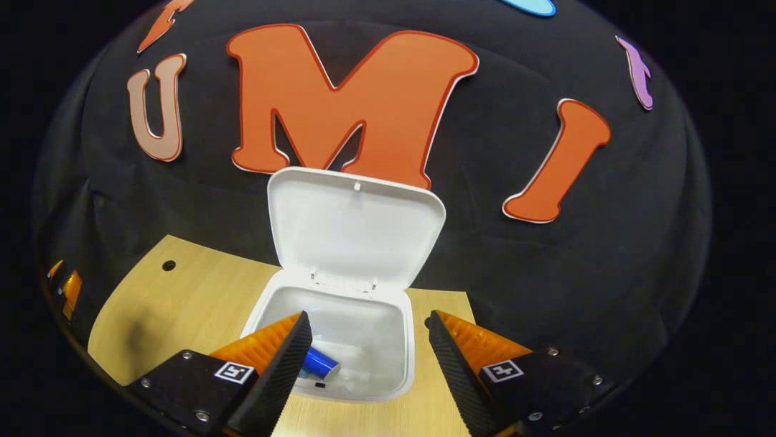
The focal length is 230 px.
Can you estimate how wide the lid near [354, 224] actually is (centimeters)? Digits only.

19.1

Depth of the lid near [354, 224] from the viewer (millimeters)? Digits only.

245

